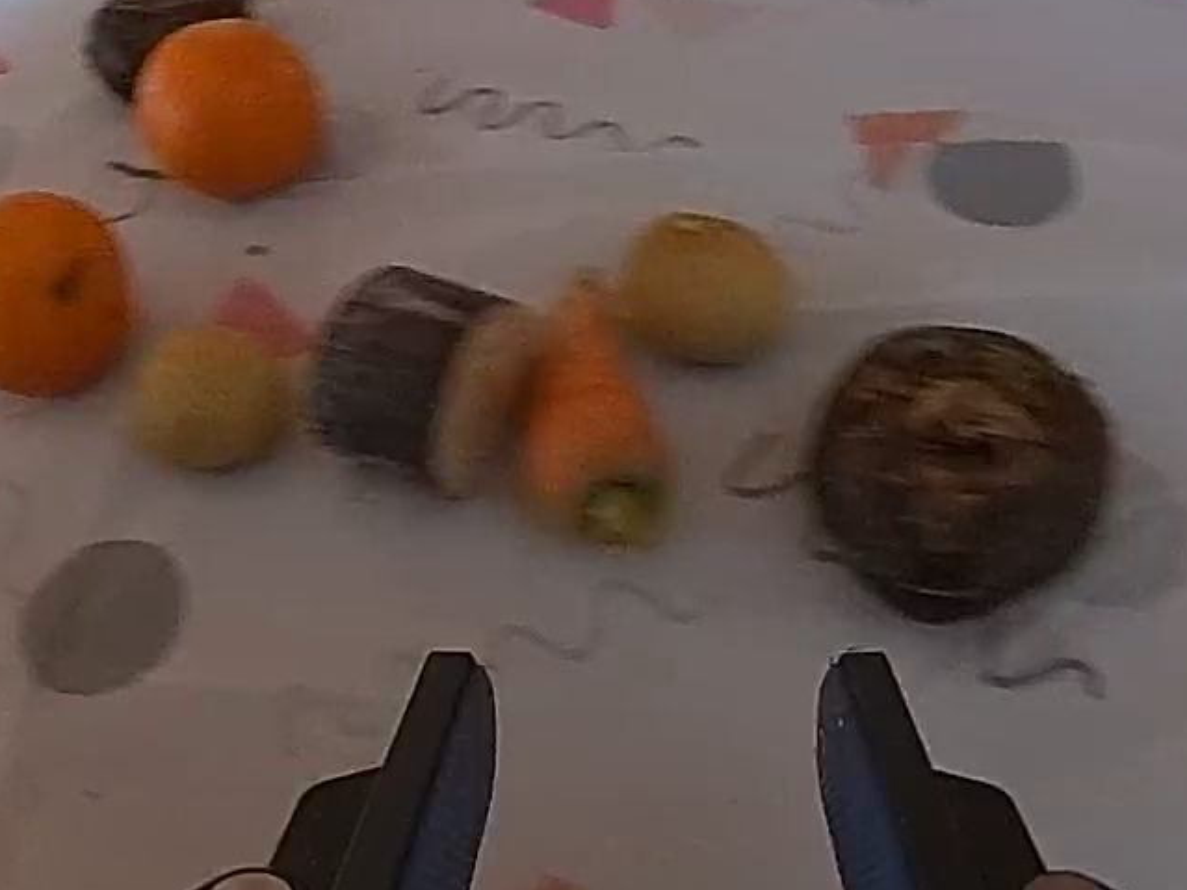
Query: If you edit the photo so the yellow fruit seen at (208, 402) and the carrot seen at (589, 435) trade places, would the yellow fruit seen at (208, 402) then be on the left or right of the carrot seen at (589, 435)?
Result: Right
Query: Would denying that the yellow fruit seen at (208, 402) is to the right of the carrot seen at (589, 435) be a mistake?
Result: No
